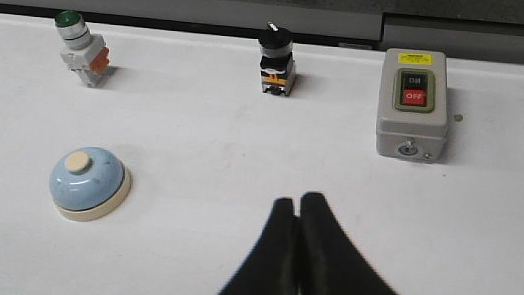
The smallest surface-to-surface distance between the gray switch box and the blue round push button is 21.7 centimeters.
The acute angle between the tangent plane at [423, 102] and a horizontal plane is 1 degree.
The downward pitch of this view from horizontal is 49 degrees.
